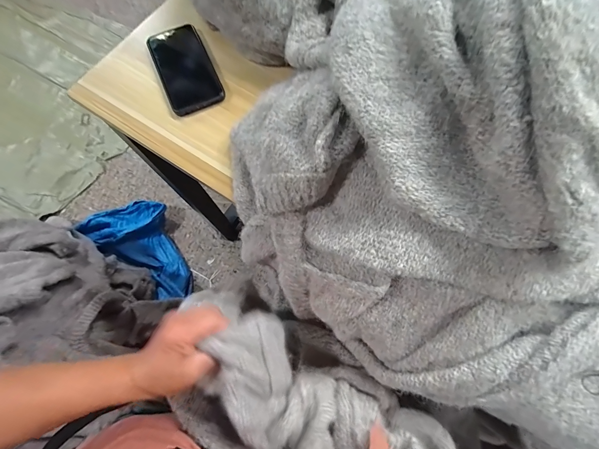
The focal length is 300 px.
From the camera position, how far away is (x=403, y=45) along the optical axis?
258mm

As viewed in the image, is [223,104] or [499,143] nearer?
[499,143]

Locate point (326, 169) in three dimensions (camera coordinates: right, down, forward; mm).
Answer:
(24, -50, 274)

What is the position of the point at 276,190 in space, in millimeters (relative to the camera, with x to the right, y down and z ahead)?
(-22, -33, 298)

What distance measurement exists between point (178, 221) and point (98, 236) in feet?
0.86

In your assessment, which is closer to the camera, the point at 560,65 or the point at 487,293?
the point at 560,65

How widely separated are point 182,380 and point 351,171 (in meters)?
0.26

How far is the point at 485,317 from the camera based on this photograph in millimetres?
276

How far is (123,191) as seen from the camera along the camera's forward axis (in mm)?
1167

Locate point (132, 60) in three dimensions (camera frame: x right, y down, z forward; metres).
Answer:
(-0.257, -0.252, 0.467)

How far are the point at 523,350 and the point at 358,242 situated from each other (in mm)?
183

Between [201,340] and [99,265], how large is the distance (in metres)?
0.78

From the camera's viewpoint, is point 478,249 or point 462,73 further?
point 478,249

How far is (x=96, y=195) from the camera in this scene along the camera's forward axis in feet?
3.79

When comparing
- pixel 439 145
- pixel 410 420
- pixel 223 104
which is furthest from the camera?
pixel 223 104

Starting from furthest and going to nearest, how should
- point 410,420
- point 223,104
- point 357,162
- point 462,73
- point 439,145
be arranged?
1. point 223,104
2. point 410,420
3. point 357,162
4. point 439,145
5. point 462,73

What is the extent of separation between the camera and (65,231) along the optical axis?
894 millimetres

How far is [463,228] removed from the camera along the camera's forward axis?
0.789 ft

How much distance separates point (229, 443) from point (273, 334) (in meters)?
0.12

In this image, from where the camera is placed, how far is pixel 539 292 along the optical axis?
259 mm

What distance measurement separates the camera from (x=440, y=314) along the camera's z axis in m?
0.29

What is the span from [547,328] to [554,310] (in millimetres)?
19

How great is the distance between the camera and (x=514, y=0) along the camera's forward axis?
0.20 m
